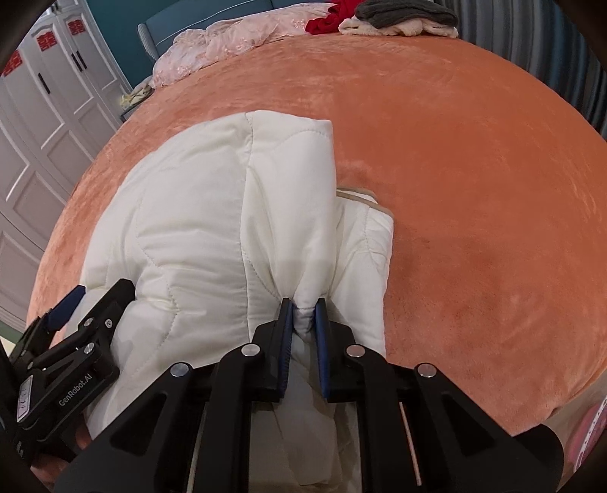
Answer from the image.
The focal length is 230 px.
Would you say the jacket at (x=213, y=212) lies more than 25 centimetres from where the camera is?
=> no
Of the two, the surface at (x=160, y=255) and the surface at (x=254, y=128), which is closest to the camera?
=> the surface at (x=160, y=255)
Please tell me the depth of the surface at (x=281, y=286) as seen from the camera. Roughly is fine. Say it as you would aloud.
=> eleven centimetres
What is the distance between the camera and the surface at (x=362, y=70)? Roughly is fine. Say it as you would aloud.
=> thirty-six centimetres
how far between the surface at (x=160, y=255) and the jacket at (x=213, y=212)
Roughly is fine. Say it as you would aloud.
=> four centimetres
Which is at less depth: the surface at (x=476, y=280) or the surface at (x=214, y=354)?
=> the surface at (x=214, y=354)
How far off is the surface at (x=254, y=128) from the surface at (x=214, y=354)? Roughly is fine. Say it as you would aloud.
=> thirteen centimetres
